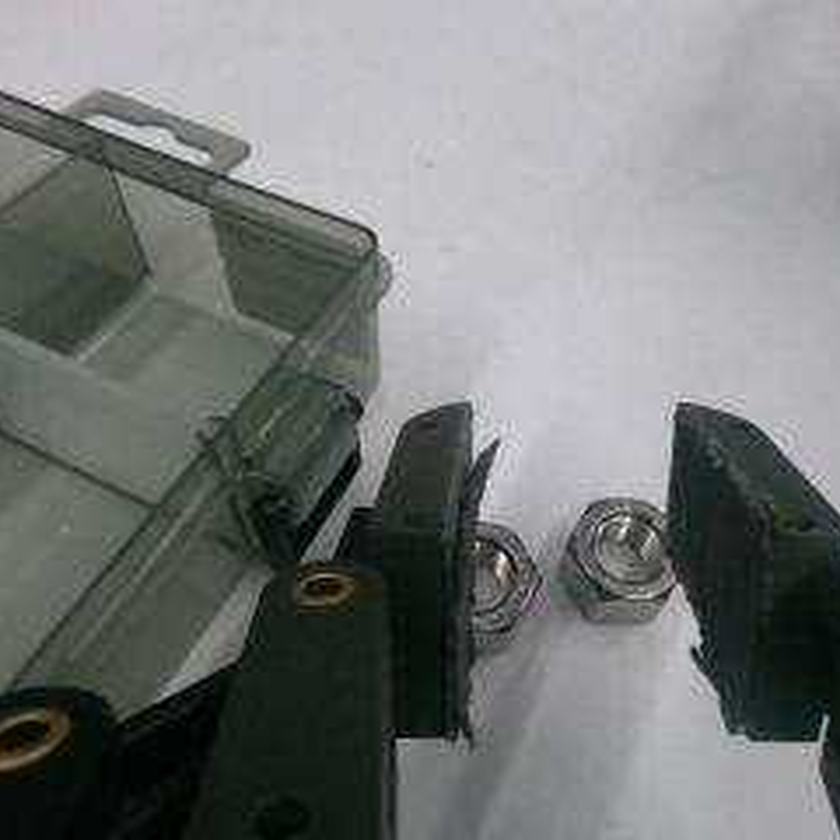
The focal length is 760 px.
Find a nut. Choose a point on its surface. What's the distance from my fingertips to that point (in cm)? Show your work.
Where the fingertips would meet: pixel (572, 470), depth ≈ 11.4 cm
Nut: pixel (624, 519), depth ≈ 14.6 cm
Forward = object depth − fingertip depth = 14.6 − 11.4 = 3.2 cm
Right of the fingertips ≈ 1.3 cm
Down from the fingertips ≈ 1.2 cm
Straight-line distance = √(forward² + right² + down²) = √(3.2² + 1.3² + 1.2²) = 3.7 cm
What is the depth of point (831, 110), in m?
0.26
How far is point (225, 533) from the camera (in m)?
0.12
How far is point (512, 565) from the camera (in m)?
0.14
